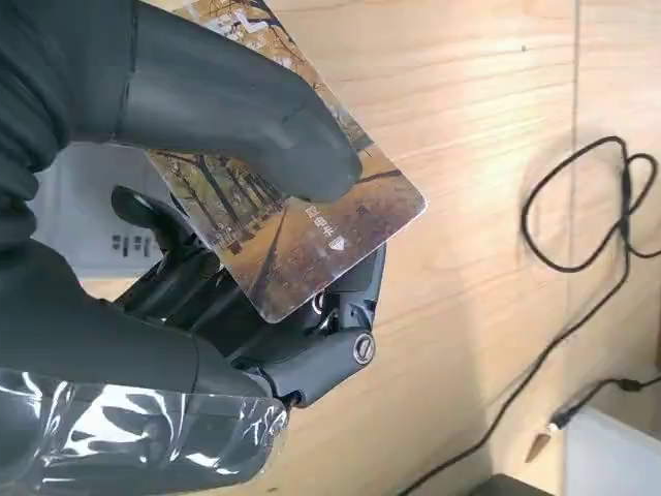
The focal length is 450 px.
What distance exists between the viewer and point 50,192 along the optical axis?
181 millimetres

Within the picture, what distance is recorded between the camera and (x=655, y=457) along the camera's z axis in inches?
14.92

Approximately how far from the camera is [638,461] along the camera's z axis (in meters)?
0.392

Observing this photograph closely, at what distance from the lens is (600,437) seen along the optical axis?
1.390 feet

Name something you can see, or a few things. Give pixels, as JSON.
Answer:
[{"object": "card", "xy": [298, 222]}]

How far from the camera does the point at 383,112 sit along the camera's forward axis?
0.849 feet

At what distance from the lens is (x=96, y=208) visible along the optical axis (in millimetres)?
191
